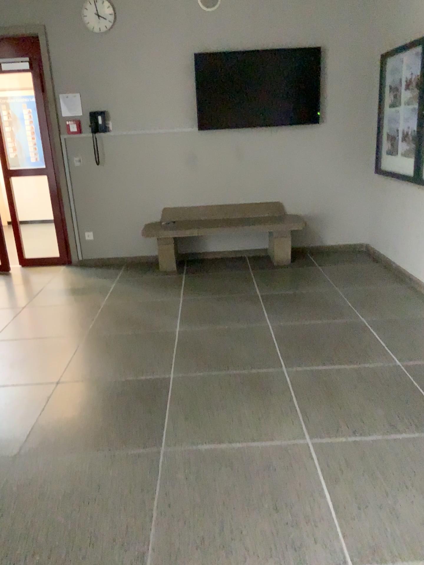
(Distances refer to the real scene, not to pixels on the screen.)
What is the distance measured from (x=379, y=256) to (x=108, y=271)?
2.83 metres

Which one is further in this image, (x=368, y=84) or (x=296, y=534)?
(x=368, y=84)

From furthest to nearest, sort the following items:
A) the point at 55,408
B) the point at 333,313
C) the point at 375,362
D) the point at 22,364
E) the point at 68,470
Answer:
the point at 333,313 > the point at 22,364 > the point at 375,362 > the point at 55,408 > the point at 68,470

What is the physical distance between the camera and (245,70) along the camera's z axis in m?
4.73

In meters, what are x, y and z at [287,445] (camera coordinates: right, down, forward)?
(0.35, 0.78, 2.16)

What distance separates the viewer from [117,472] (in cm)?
205

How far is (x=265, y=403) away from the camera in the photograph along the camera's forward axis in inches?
98.4

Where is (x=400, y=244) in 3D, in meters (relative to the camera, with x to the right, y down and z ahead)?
(1.76, -0.29, 4.39)

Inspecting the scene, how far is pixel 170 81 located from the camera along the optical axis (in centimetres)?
485

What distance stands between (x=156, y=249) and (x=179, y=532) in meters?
3.50

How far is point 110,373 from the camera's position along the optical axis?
2.91 m

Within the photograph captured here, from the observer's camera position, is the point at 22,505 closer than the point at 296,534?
No

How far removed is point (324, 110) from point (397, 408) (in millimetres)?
3515

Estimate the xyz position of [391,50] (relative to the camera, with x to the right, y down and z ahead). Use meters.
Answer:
(1.61, -2.02, 4.20)

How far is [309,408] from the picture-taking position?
8.00 ft

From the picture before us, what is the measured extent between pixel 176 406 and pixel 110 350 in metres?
0.87

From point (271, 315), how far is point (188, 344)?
2.54ft

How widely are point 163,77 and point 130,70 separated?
354mm

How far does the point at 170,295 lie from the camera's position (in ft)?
13.7

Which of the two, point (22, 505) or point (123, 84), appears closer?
point (22, 505)

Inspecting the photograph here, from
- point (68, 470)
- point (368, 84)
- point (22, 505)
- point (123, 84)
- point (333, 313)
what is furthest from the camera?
point (123, 84)

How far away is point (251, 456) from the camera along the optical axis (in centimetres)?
211

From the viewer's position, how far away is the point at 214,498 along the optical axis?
1.88m
